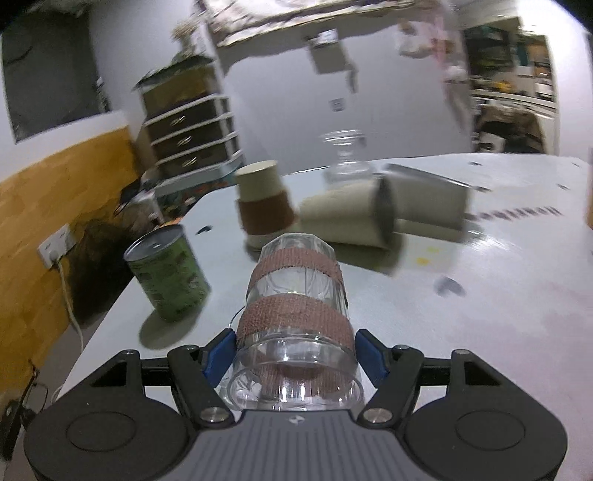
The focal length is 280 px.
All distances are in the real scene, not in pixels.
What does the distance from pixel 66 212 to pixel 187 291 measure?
87.1 centimetres

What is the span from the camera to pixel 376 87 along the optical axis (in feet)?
3.136

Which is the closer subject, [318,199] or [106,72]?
[318,199]

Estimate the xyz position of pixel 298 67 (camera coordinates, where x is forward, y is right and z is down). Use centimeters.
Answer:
(92.8, 1.0, -85.1)

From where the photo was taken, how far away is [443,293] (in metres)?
0.228

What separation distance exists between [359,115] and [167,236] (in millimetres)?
1084

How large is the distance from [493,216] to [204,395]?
40.4cm

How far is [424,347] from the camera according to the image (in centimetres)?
18.8

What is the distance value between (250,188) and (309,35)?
101.5cm

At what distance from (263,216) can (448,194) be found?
0.737ft

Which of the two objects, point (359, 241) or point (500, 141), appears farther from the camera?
point (500, 141)

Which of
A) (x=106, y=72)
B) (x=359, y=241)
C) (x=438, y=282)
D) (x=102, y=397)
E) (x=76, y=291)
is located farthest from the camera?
(x=106, y=72)

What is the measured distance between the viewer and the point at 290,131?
110.6 cm

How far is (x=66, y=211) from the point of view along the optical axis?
72.3 centimetres

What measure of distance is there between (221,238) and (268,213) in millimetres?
121

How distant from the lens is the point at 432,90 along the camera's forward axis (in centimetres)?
92.1

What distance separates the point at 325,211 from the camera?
0.298 m

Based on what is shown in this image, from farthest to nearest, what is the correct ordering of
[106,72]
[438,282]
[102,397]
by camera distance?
[106,72] → [438,282] → [102,397]

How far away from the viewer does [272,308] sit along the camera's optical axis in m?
0.135

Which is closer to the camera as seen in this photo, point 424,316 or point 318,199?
point 424,316

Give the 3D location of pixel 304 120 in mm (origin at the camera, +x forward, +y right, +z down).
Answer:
(1073, 36, -649)

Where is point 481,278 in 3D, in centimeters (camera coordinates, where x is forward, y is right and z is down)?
(22.9, 18.3, 0.8)

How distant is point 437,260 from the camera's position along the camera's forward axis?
26.7 centimetres
